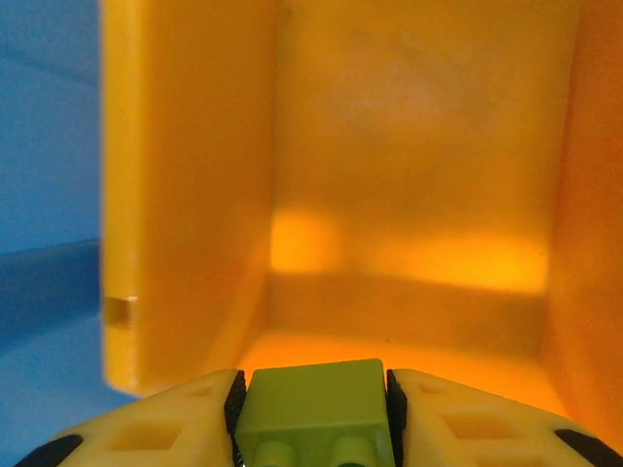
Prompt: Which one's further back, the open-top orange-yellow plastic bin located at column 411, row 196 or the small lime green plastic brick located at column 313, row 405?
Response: From the camera's viewpoint, the farther of the open-top orange-yellow plastic bin located at column 411, row 196 and the small lime green plastic brick located at column 313, row 405 is the open-top orange-yellow plastic bin.

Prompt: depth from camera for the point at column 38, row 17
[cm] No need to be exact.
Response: The point at column 38, row 17 sits 8cm from the camera.

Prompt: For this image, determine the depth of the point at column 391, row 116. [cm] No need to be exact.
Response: The distance between the lens and the point at column 391, row 116 is 14cm.

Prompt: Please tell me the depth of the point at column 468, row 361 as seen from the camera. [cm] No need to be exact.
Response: In this image, the depth of the point at column 468, row 361 is roughly 14cm.

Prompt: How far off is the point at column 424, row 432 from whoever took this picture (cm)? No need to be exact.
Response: Relative to the camera, the point at column 424, row 432 sits at a depth of 6cm.

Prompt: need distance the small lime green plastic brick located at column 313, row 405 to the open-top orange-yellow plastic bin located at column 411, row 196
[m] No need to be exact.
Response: The real-world distance between the small lime green plastic brick located at column 313, row 405 and the open-top orange-yellow plastic bin located at column 411, row 196 is approximately 0.08m.

